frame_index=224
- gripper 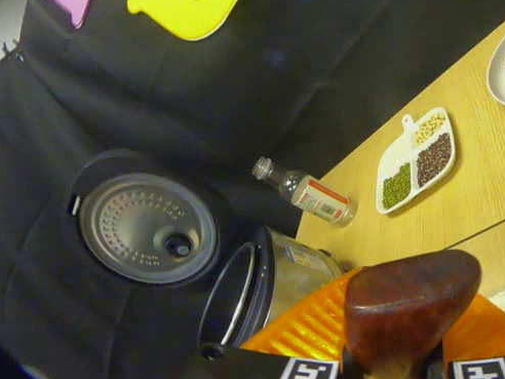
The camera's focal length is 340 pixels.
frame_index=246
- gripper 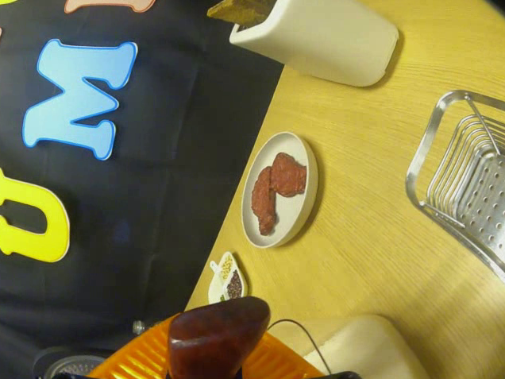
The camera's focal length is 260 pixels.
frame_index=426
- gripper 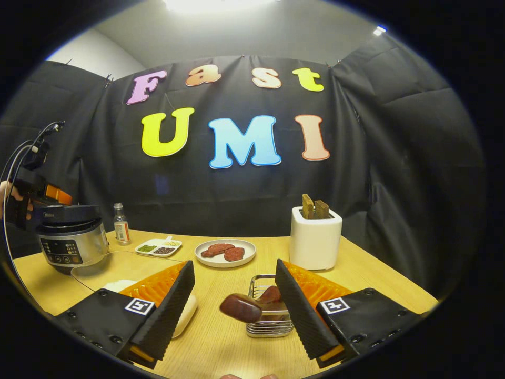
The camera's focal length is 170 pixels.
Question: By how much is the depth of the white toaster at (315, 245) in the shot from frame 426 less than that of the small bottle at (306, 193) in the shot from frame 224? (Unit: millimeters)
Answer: 166 mm.

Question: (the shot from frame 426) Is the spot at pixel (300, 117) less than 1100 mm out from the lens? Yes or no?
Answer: Yes.

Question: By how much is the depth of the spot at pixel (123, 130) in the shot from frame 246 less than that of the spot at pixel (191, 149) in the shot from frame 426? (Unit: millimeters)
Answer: 209 mm.

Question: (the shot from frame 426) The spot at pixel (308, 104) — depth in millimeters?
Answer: Around 844 mm.

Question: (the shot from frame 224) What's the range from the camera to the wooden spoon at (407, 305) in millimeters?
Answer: Around 67 mm.

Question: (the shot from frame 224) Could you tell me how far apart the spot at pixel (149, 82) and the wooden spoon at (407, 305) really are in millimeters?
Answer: Around 846 mm.

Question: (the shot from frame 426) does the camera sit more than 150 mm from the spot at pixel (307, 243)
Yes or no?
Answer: Yes.

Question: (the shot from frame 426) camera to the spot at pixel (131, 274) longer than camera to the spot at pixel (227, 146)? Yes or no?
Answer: No.

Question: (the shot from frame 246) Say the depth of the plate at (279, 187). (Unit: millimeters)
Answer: Around 426 mm.

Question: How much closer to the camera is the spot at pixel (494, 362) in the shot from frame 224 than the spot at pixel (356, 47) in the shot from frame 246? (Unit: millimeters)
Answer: 169 mm.

